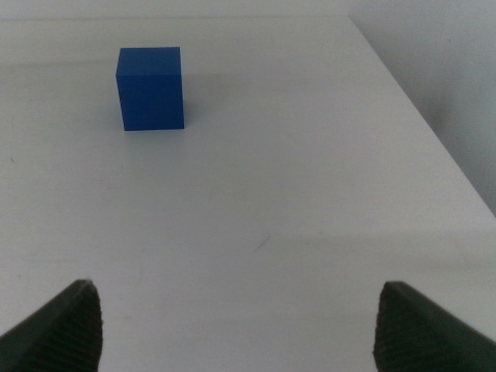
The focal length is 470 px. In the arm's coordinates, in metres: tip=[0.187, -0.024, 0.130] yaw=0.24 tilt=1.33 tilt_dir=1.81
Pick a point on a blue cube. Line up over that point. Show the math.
Blue cube: pixel (152, 88)
Going straight down, the gripper lands: below the picture
Gap right in the picture ≈ -0.057 m
Gap up in the picture ≈ 0.271 m
Picture right, in the arm's axes = (cos(yaw), sin(yaw)) = (cos(0.24), sin(0.24)) = (0.971, 0.238)
Picture up, in the arm's axes = (-sin(yaw), cos(yaw)) = (-0.238, 0.971)
Move = gap right * picture right + gap up * picture up = -0.057 * (0.971, 0.238) + 0.271 * (-0.238, 0.971) = (-0.120, 0.250) m
Target = tip + move = (0.187, -0.024) + (-0.120, 0.250) = (0.067, 0.226) m
Length of the move = sqrt((-0.120)^2 + 0.250^2) = 0.277 m
Lined up before moving (within 0.02 m)? 0.277 >= 0.02, so no
